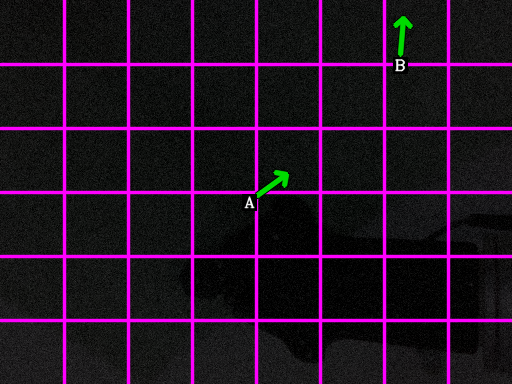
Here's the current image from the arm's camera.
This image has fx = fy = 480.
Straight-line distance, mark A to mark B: 90 millimeters.
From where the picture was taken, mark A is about 250 millimeters away.
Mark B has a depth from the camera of 215 millimeters.
